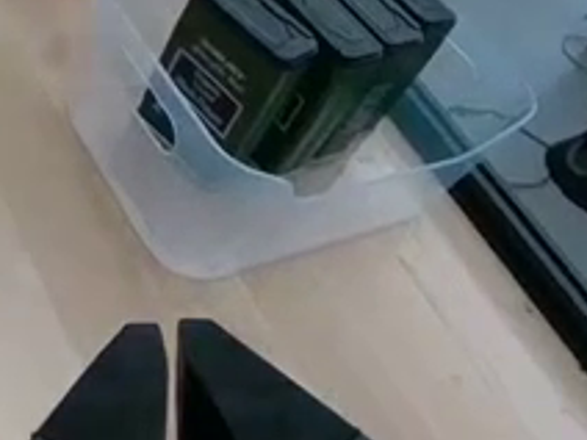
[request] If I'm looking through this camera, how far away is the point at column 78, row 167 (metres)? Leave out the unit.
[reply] 0.419
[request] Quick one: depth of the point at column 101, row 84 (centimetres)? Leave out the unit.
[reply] 40.9
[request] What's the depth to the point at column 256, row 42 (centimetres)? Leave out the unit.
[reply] 40.1
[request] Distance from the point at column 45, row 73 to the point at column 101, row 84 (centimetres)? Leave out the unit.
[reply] 5.6
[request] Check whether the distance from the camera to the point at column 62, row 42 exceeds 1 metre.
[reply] no
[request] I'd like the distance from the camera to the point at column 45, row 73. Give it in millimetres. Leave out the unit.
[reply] 448
